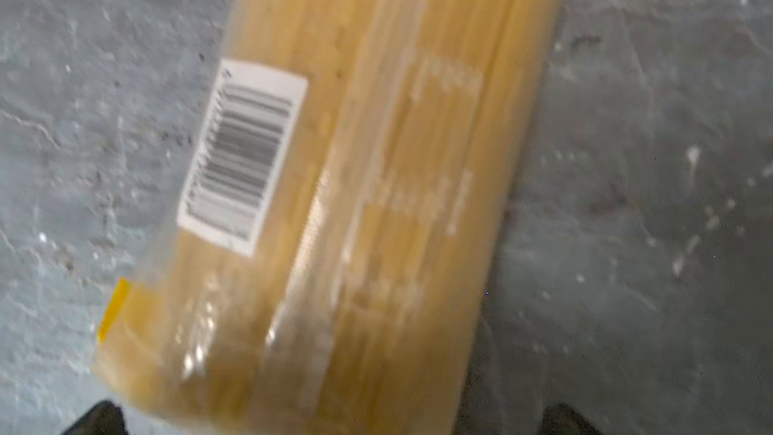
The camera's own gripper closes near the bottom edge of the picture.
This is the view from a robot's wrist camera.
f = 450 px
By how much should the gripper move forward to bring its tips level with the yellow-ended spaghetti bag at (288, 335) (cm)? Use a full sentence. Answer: Projected onto the approach axis, the distance from the fingertips to the yellow-ended spaghetti bag at (288, 335) comes to 1.2 centimetres.
